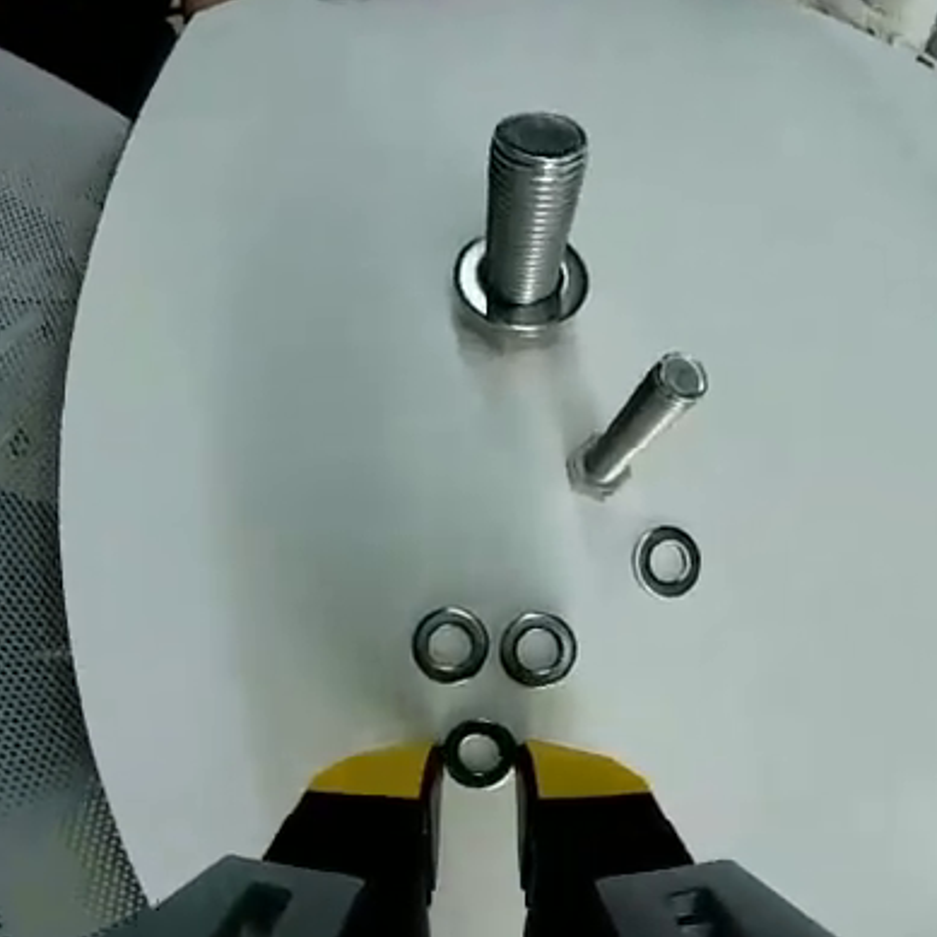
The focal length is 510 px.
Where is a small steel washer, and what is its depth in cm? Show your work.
Position in the image: (454, 615)
Edges: (423, 672), (476, 619)
Span in the image = √((476 − 423)² + (672 − 619)²) = 75 px
True span ≈ 2.0 cm
Distance = focal length × true span ÷ span in the image = 510 × 2.0 ÷ 75 = 13.6 cm
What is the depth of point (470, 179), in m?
0.15
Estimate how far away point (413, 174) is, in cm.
15.5
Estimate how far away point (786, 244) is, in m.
0.15
